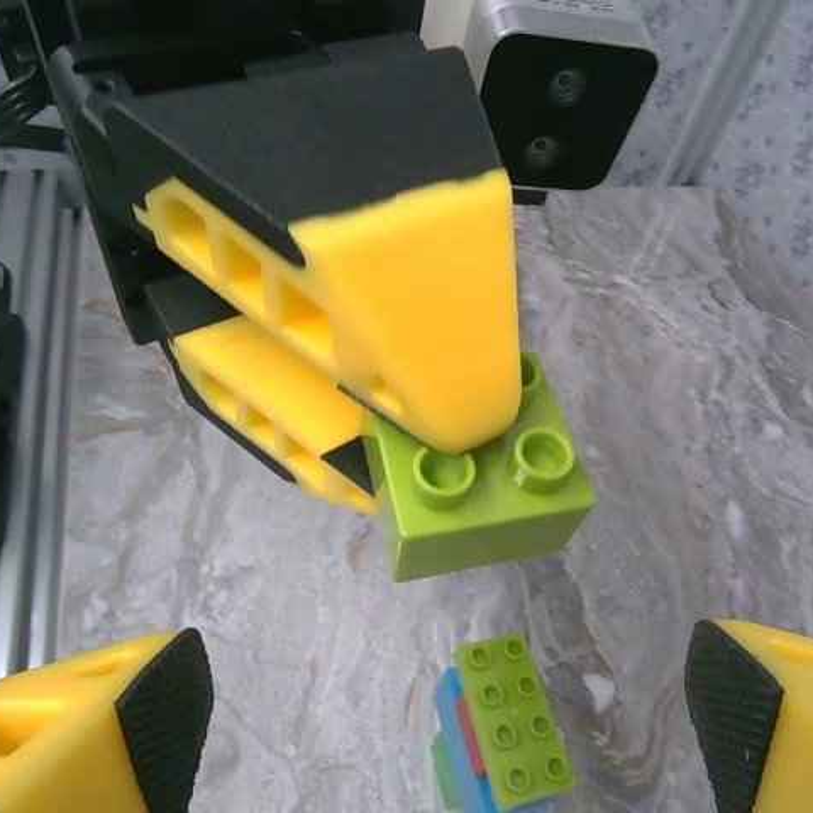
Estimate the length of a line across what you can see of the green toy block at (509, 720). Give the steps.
True size ≈ 3.2 cm
Endpoints: (477, 731), (549, 707)
Size in the image = √((549 − 477)² + (731 − 707)²) = 76 px
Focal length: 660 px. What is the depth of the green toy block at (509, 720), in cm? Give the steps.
Distance = focal length × true size ÷ size in the image = 660 × 3.2 ÷ 76 = 27.8 cm
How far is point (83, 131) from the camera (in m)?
0.10
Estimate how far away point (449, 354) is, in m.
0.10
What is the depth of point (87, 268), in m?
0.55
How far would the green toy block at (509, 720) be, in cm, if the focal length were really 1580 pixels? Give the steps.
Distance = focal length × true size ÷ size in the image = 1580 × 3.2 ÷ 76 = 66.5 cm
